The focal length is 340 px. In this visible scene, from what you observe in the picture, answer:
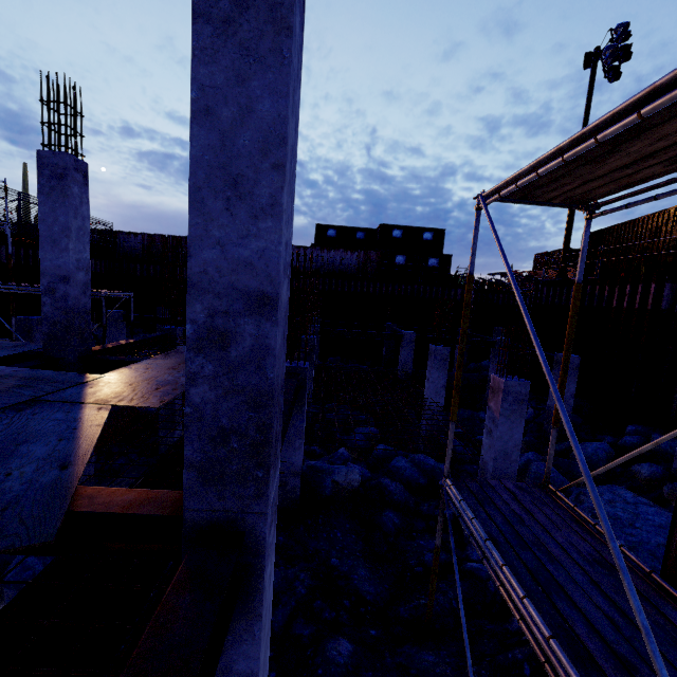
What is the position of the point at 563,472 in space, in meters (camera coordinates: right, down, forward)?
(6.87, 4.09, 10.34)

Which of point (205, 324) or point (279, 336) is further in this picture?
point (279, 336)

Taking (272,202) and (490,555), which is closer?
(272,202)

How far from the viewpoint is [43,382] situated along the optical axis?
205 inches

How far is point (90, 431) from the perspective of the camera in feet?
12.5

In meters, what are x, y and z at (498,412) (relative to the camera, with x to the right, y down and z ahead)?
(3.66, 1.68, 7.73)

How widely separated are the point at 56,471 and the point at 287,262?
2771 mm

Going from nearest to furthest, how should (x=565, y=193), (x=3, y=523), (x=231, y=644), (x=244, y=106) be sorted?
(x=244, y=106) → (x=3, y=523) → (x=231, y=644) → (x=565, y=193)

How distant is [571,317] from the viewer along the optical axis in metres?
4.66

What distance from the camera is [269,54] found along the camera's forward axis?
206 cm

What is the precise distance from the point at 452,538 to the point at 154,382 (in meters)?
5.17

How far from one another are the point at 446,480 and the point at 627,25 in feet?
73.1

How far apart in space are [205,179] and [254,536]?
8.16ft

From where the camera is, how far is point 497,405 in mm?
7793

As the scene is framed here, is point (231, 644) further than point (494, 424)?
No

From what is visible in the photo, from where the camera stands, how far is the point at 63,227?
688 centimetres

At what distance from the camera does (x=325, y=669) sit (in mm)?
4594

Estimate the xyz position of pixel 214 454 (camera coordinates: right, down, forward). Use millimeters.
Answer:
(-873, 813, 2377)

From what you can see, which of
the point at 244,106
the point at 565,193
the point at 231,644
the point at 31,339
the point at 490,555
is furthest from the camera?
the point at 31,339

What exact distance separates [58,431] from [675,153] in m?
6.63

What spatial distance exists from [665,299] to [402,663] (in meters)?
13.7

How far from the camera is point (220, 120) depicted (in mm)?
2102

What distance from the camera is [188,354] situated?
2.28 metres
